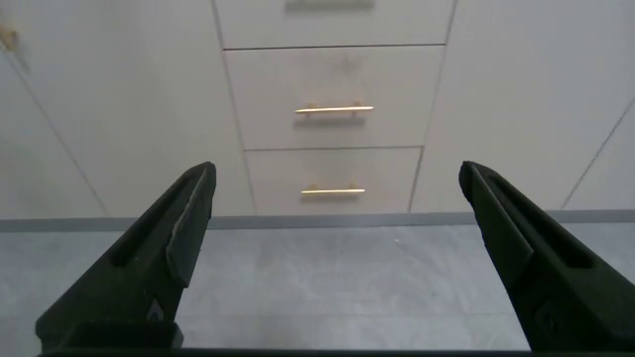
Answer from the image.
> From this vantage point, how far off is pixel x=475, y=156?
It's 74.6 centimetres away.
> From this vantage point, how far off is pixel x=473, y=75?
It's 61.4 centimetres away.
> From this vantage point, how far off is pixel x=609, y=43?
It's 57.3 centimetres away.
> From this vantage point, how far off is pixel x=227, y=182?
It's 81.4 centimetres away.
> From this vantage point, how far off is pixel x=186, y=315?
It's 72.1 centimetres away.
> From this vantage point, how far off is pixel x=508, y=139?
It's 71.4 centimetres away.
